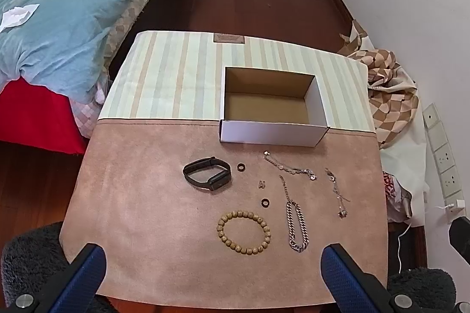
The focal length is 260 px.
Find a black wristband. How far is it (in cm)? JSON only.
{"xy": [220, 178], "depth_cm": 40.4}
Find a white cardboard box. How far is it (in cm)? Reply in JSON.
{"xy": [268, 107], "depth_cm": 48.9}
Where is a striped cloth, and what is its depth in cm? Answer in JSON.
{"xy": [170, 74], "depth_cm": 52.1}
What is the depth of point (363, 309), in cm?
7.0
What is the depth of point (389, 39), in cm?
93.3
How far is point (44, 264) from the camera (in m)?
0.33
